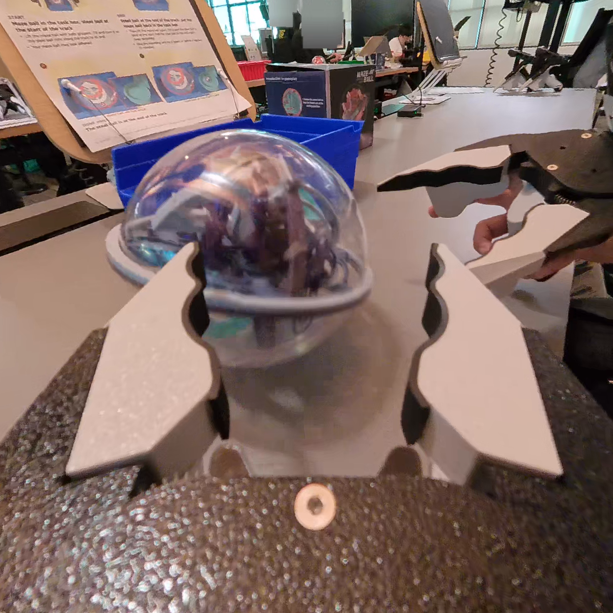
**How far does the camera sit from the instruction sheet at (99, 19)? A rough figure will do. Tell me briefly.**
That's 431 millimeters.

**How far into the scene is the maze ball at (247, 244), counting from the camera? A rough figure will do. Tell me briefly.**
158 millimeters from the camera.

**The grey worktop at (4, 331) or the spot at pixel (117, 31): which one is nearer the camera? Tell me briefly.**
Closer: the grey worktop at (4, 331)

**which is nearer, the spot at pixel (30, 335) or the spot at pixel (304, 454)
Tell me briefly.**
The spot at pixel (304, 454) sits closer.

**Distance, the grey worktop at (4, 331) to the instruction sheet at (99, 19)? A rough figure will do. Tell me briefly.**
Best guess: 428 millimeters.

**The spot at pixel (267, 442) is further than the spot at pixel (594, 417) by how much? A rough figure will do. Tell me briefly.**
Around 142 millimeters deeper.

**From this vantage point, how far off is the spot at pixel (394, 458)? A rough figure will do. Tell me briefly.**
Maybe 64 millimeters.

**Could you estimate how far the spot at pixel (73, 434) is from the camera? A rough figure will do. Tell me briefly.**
68 millimeters, roughly.

